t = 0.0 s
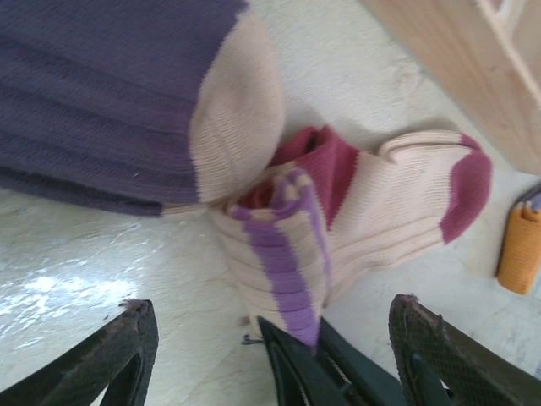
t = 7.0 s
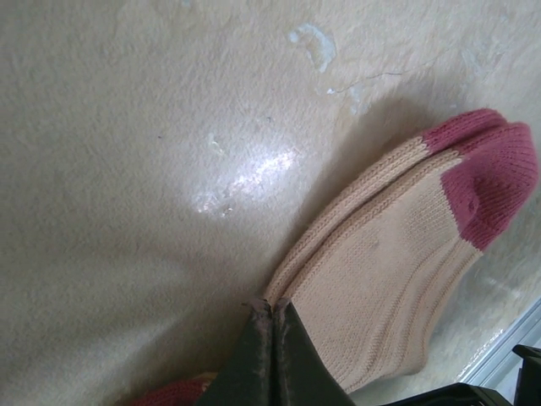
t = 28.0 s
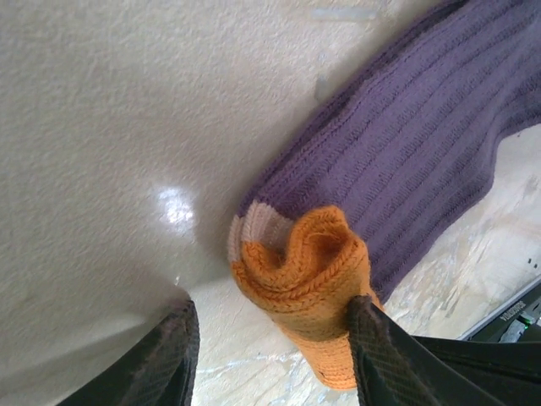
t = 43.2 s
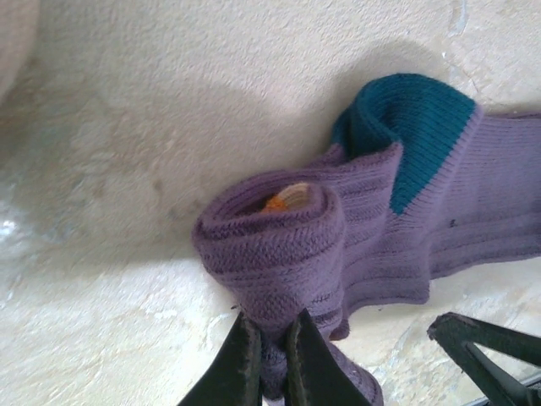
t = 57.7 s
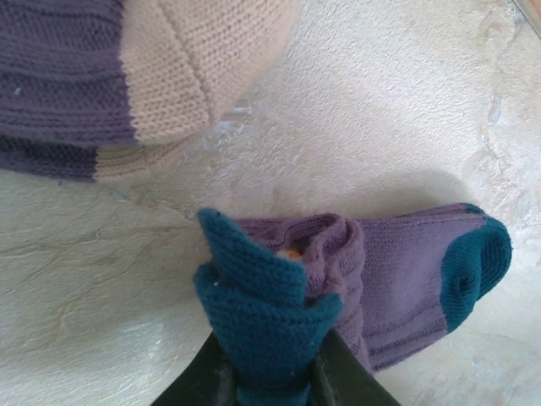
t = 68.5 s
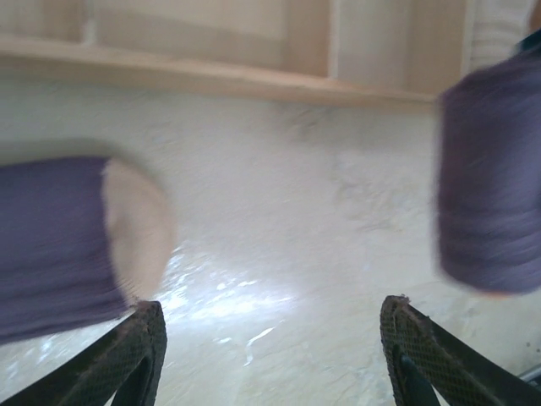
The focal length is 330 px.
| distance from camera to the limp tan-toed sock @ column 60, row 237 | 15.9 cm |
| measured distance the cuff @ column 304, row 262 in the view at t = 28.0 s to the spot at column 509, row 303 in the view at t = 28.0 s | 33.4 cm |
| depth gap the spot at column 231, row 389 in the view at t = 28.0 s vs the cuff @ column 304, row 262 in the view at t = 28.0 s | 3.8 cm |
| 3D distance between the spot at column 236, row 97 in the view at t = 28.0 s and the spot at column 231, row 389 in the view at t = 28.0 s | 10.3 cm |
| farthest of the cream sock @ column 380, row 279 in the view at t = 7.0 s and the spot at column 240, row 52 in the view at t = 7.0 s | the cream sock @ column 380, row 279 in the view at t = 7.0 s |
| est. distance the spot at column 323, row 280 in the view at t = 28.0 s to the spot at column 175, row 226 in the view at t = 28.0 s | 3.9 cm |
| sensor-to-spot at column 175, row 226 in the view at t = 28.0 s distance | 8.3 cm |
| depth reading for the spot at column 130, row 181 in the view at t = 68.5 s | 17.1 cm |
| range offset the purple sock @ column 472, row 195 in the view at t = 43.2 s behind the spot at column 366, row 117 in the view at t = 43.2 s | 4.6 cm |
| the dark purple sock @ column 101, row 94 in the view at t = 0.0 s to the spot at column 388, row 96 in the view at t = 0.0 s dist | 15.3 cm |
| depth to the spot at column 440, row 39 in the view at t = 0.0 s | 16.6 cm |
